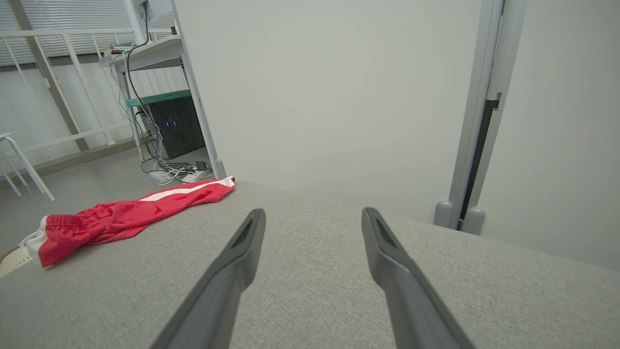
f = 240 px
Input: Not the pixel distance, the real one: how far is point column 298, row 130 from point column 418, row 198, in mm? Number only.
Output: 437
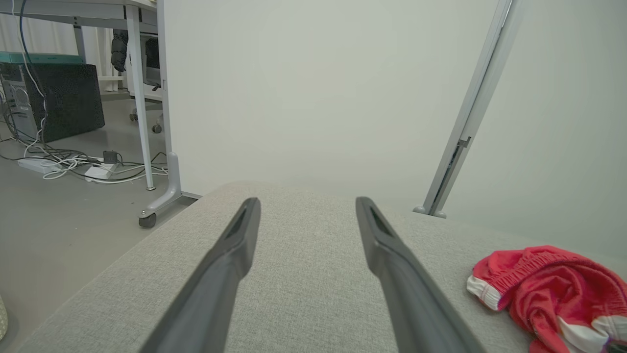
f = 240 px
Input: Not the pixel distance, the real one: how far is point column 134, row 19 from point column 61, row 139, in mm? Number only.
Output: 1314
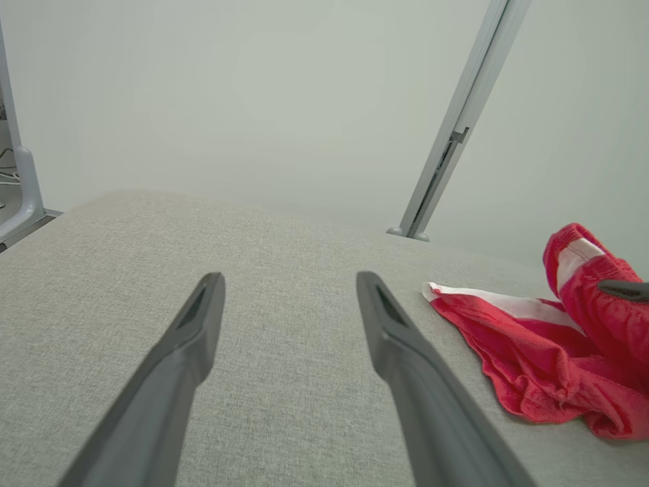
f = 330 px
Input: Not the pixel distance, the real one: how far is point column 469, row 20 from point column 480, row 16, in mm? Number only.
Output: 20
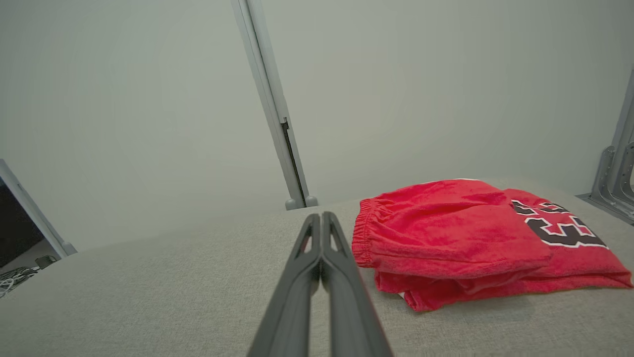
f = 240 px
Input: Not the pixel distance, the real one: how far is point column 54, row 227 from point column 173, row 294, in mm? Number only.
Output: 1082
